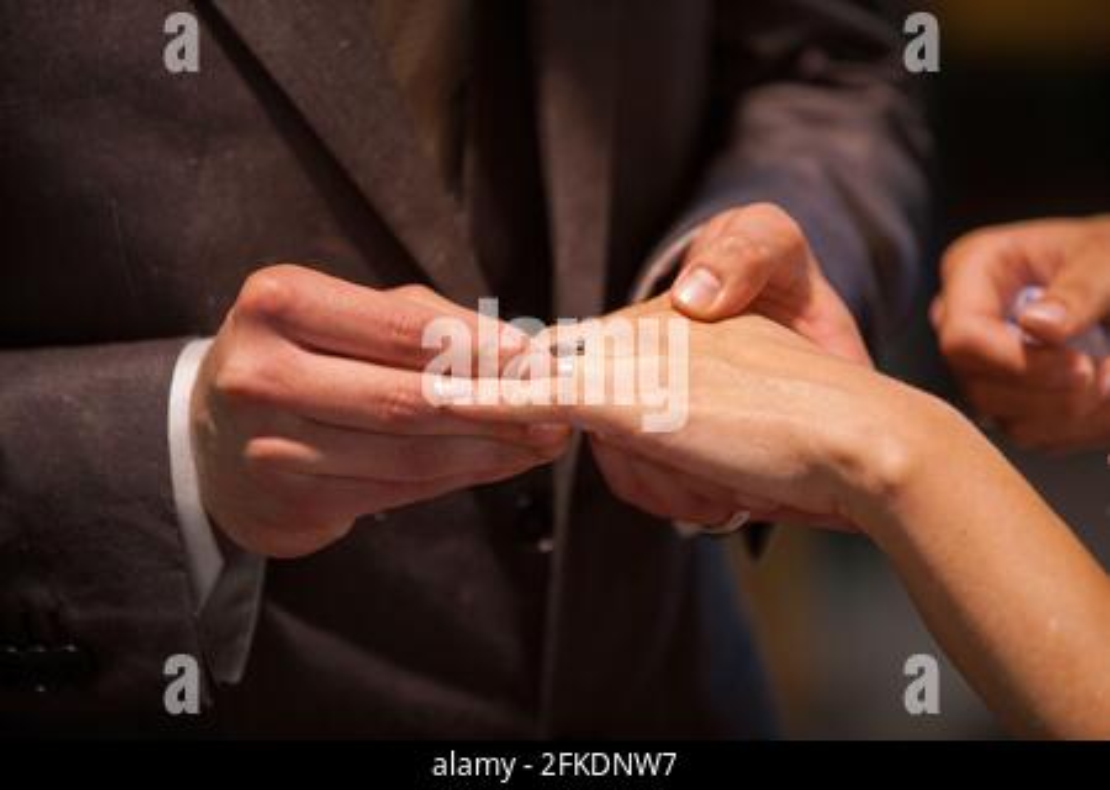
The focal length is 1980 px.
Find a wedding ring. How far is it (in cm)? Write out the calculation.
Pixel: (714, 529)
Opposite edges: (679, 532), (751, 519)
Span in the image = √((751 - 679)² + (532 - 519)²) = 73 px
Physical span ≈ 2.1 cm
Depth = focal length · physical span / span in the image = 1980 · 2.1 / 73 = 57.0 cm
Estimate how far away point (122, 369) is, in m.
0.548
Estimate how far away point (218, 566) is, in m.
0.558
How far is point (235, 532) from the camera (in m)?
0.543
